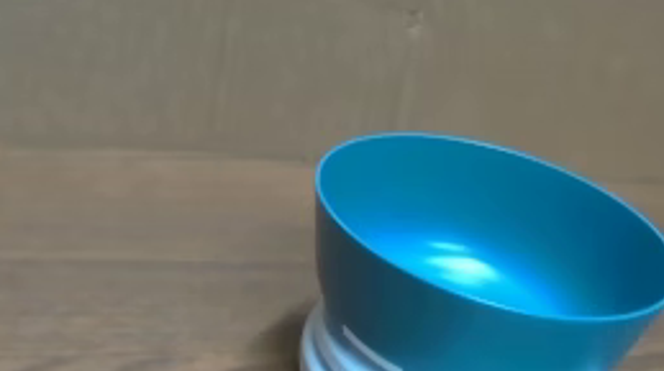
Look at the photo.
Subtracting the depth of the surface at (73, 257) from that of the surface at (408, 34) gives 18.6 cm.
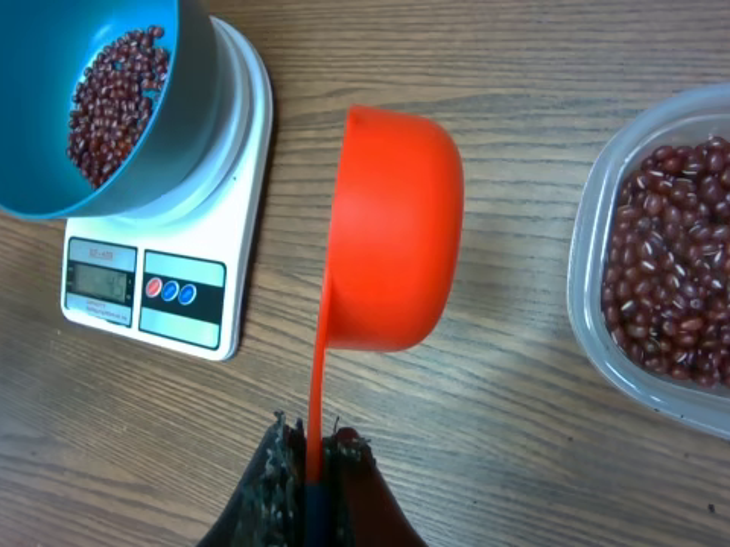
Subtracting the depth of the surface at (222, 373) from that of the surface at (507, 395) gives -5.7 cm.
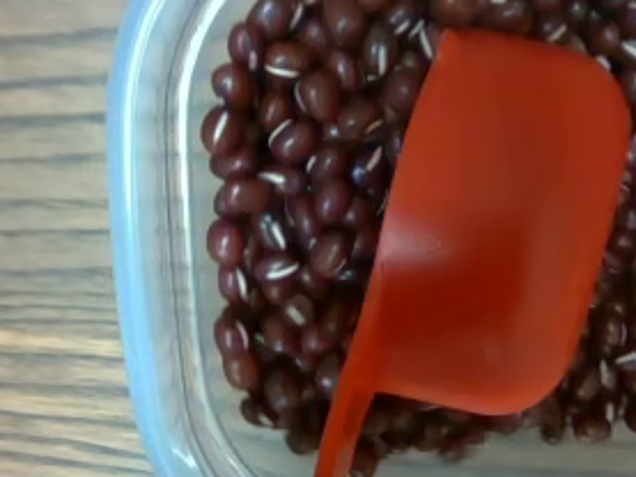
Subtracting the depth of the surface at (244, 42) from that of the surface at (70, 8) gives 2.8 cm.
